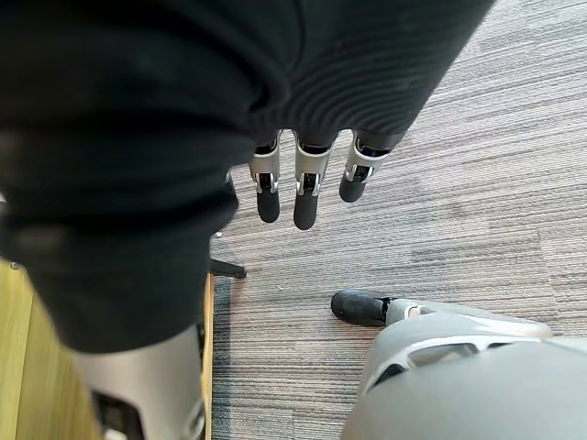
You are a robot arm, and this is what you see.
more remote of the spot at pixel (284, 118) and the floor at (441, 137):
The floor at (441, 137).
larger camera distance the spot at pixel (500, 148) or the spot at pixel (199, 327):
The spot at pixel (500, 148).
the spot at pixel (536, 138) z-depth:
49.6 cm.
